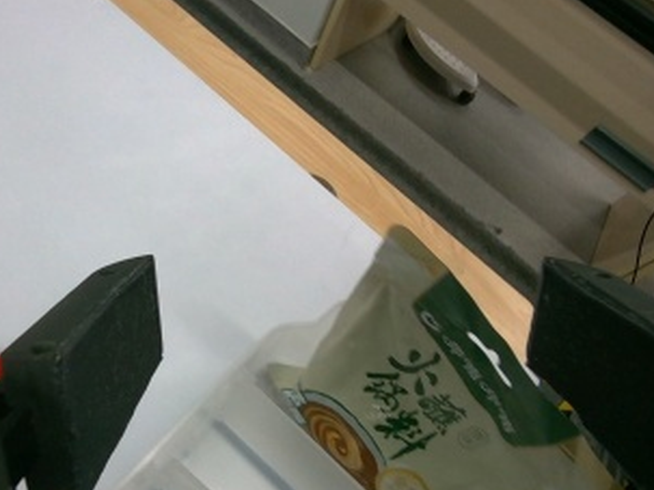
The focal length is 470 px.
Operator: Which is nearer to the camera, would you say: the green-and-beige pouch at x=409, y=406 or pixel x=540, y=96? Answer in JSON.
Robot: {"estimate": "green-and-beige pouch at x=409, y=406"}
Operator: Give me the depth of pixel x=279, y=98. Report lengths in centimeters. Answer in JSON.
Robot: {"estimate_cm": 49.9}
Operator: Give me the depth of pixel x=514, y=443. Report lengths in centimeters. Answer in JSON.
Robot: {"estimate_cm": 20.1}
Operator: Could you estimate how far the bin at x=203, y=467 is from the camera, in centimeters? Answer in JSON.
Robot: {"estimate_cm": 26.4}
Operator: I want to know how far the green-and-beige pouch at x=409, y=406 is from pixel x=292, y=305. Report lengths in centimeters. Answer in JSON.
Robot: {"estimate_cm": 13.1}
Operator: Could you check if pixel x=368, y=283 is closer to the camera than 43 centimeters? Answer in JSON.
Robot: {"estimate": true}
